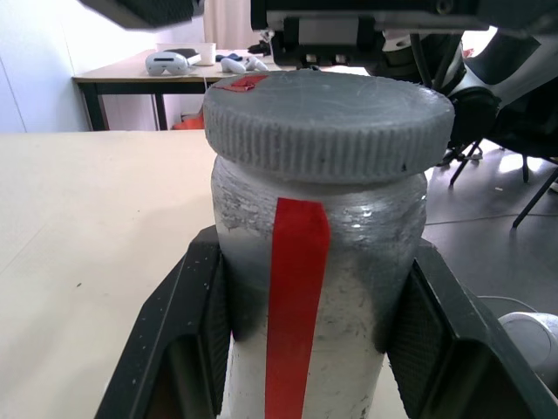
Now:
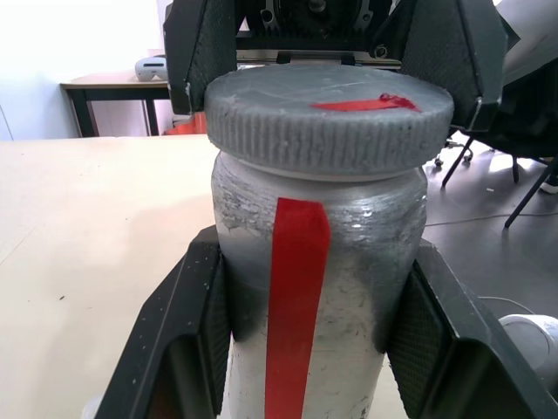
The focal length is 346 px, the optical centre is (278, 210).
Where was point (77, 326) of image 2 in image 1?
[91, 314]
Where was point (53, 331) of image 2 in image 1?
[69, 318]
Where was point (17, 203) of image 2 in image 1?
[32, 195]
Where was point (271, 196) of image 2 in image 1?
moved
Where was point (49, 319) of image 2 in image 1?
[64, 307]
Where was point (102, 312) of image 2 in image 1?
[115, 301]
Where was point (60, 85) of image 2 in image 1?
[72, 79]
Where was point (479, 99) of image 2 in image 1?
moved
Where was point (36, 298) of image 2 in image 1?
[52, 286]
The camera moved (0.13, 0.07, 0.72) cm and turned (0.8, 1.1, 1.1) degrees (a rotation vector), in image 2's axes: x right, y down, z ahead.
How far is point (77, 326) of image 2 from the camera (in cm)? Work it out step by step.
Same point in image 1: (91, 314)
Lens distortion: small
Without the rotation = (91, 314) rotated by (-0.8, -1.1, -1.1) degrees = (84, 324)
Disparity in x = 84 - 77 = 7 px, too small to triangulate
Depth by eye ≈ 25.2 cm
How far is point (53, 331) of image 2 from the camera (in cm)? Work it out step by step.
Same point in image 1: (69, 318)
Lens distortion: small
Without the rotation = (69, 318) rotated by (-0.8, -1.1, -1.1) degrees = (61, 329)
Disparity in x = 61 - 53 = 8 px, too small to triangulate
Depth by eye ≈ 24.9 cm
